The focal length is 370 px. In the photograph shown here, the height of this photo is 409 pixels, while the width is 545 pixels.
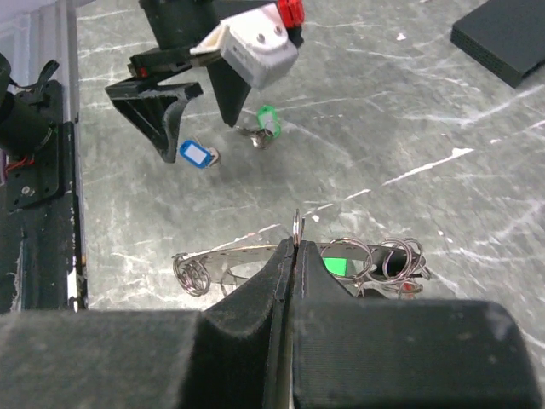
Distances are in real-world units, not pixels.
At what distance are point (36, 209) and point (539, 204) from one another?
0.56 meters

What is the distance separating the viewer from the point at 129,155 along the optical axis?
0.48m

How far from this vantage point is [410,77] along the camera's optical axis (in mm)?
415

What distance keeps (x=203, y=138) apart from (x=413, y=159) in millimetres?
247

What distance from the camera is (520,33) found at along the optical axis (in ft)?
1.22

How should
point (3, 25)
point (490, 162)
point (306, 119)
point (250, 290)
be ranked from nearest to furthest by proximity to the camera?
point (250, 290) < point (490, 162) < point (306, 119) < point (3, 25)

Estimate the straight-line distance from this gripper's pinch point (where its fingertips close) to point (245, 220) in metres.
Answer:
0.25

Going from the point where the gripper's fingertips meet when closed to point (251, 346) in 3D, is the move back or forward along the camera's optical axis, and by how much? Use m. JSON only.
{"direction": "back", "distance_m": 0.102}

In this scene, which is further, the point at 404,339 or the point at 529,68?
the point at 529,68

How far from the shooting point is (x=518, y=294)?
0.30m

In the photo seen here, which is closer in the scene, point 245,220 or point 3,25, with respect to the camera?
point 245,220

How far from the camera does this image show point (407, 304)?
0.108 feet

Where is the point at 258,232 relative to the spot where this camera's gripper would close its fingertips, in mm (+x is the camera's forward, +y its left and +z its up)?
(238, 25, -11)

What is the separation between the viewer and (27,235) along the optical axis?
0.46m

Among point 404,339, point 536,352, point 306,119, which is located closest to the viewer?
point 404,339

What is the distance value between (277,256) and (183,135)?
1.241 feet

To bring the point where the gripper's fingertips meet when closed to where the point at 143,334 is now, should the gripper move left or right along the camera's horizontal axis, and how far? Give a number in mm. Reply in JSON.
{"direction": "left", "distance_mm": 23}

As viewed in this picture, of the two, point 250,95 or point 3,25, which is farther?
point 3,25

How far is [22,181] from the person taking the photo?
49.3cm

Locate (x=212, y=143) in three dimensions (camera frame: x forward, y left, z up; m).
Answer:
(0.452, 0.070, 0.073)

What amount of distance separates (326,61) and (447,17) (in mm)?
161

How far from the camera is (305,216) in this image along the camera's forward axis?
1.247 feet

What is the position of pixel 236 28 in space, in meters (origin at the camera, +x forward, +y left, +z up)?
(0.250, 0.024, 0.118)

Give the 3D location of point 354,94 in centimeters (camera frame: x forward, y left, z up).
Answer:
(42.6, -9.7, 13.0)

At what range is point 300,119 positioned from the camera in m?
0.43

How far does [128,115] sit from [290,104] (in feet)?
0.61

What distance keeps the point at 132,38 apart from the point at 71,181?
241 mm
